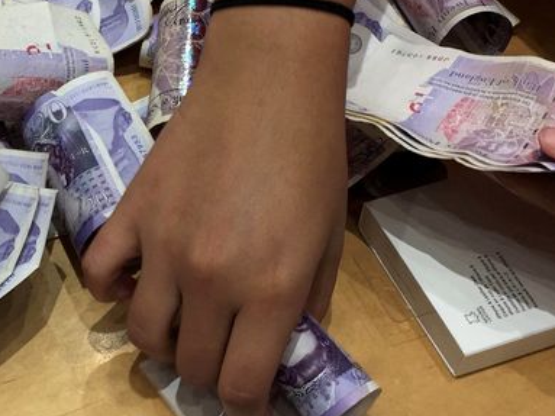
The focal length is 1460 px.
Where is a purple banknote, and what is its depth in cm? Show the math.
Location: (320, 377)
Opposite edges: (293, 331), (344, 413)
Size in the image = √((344 - 293)² + (413 - 331)²) = 97 px
Actual size ≈ 3.6 cm
Depth = focal length · actual size / size in the image = 1460 · 3.6 / 97 = 54.2 cm
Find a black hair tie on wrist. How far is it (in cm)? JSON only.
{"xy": [286, 3], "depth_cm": 53.3}
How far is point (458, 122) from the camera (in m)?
0.59
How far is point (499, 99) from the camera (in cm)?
59.7
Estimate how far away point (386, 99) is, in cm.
59.5
